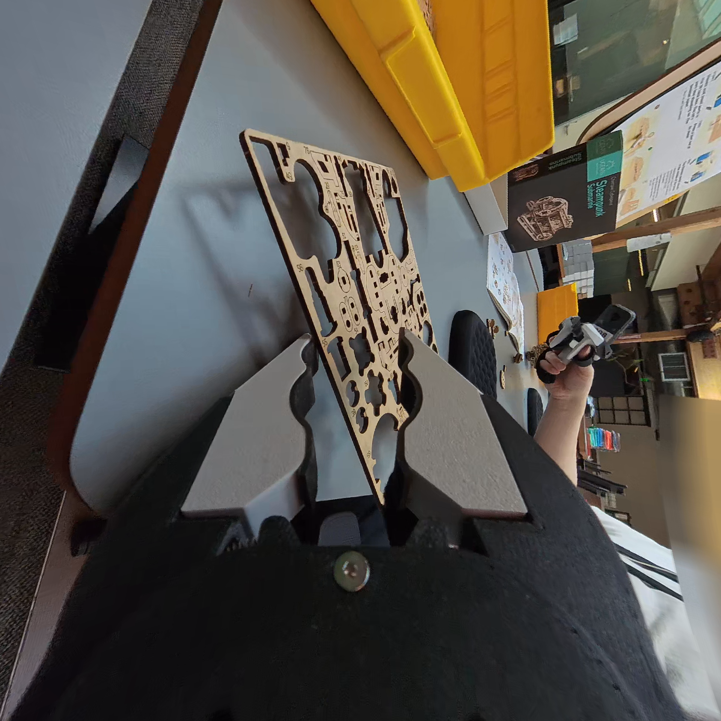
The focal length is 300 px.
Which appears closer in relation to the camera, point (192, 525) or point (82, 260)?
point (192, 525)

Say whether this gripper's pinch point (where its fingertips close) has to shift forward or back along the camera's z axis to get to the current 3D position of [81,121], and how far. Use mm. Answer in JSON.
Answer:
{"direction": "back", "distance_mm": 61}

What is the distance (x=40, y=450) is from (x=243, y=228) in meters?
0.727

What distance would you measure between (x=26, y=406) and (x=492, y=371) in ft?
2.601

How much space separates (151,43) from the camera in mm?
150

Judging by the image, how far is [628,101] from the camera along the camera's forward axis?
50.2 cm

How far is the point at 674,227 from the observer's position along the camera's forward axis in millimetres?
3843

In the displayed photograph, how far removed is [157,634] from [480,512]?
0.190 feet

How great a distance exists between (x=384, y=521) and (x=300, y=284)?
0.508 ft

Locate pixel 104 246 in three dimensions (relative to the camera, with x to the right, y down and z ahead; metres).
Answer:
(-0.248, -0.110, 0.294)

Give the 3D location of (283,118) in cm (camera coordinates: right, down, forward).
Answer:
(-3.9, -12.2, 15.3)

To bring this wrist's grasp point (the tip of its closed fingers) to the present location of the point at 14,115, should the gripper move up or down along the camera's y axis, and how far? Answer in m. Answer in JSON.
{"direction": "up", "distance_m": 0.051}

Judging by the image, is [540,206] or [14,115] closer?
[14,115]

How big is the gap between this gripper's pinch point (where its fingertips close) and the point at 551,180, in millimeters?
507

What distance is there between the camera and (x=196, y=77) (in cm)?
11.7

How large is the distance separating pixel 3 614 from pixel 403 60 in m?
0.949

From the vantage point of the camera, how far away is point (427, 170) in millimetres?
281

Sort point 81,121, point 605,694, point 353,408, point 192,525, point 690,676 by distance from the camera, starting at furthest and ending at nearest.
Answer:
point 690,676, point 353,408, point 81,121, point 192,525, point 605,694

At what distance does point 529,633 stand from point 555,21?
513.8cm

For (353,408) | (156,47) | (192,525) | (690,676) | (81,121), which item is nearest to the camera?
(192,525)

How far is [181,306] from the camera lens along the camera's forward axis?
0.107 meters

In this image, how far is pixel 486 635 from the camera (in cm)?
4.3

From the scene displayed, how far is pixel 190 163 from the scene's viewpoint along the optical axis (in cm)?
11.3

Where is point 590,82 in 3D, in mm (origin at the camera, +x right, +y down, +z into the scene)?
(2737, -3310, 3606)

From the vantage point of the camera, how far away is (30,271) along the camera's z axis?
0.082 m

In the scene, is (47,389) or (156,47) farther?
(47,389)

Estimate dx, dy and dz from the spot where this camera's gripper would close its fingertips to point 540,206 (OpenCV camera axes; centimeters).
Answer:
(30.9, -25.0, 36.7)
